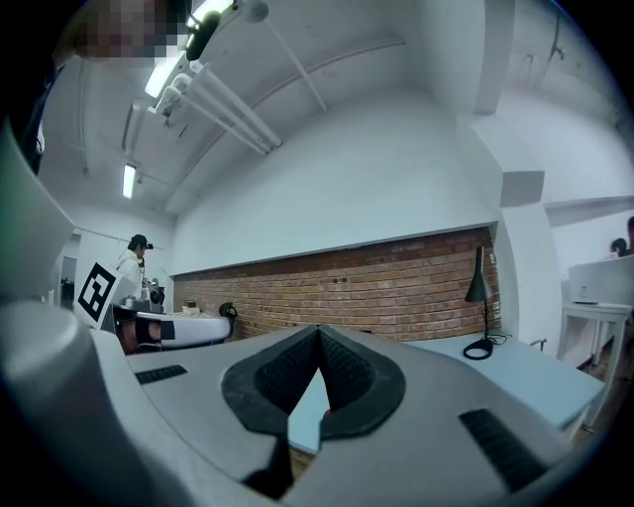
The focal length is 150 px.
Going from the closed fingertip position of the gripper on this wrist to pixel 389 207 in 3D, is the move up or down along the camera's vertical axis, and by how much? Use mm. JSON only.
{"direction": "up", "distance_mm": 338}

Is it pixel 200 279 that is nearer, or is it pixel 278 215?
pixel 278 215

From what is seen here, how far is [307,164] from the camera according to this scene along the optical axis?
49.96 inches

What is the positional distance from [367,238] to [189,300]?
3.18 meters

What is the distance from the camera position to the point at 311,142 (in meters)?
1.32

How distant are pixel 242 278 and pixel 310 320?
966mm

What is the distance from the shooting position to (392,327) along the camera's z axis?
863 mm

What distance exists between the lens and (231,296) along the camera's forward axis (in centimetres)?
163.5

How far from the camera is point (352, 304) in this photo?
1015 mm

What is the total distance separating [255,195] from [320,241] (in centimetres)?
102.9

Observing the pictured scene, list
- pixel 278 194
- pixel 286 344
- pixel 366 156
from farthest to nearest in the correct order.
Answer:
pixel 278 194
pixel 366 156
pixel 286 344

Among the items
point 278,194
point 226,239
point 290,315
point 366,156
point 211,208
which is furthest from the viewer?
point 211,208

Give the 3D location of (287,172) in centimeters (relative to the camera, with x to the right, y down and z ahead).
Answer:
(-31.5, -78.7, 136.8)

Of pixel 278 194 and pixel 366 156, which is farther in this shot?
pixel 278 194

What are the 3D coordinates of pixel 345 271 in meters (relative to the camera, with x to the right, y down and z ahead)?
(0.190, 0.148, 1.082)

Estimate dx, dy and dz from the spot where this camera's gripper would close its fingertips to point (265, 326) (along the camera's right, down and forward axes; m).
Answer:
(-0.511, 0.670, 1.208)

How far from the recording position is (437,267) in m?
0.81

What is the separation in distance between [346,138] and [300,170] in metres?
0.51

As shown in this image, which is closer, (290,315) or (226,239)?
(290,315)

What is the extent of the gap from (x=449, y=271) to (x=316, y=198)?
1079 mm

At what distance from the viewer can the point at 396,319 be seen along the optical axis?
0.86 m

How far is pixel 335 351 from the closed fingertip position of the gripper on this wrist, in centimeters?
2.9

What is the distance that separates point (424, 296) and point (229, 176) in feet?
9.16

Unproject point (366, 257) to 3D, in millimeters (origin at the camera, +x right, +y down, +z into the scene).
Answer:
(331, 44, 1034)

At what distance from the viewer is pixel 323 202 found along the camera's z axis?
1.11m

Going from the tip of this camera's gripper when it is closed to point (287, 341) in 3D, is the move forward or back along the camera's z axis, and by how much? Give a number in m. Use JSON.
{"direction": "back", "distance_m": 0.025}

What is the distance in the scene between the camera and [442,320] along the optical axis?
0.73m
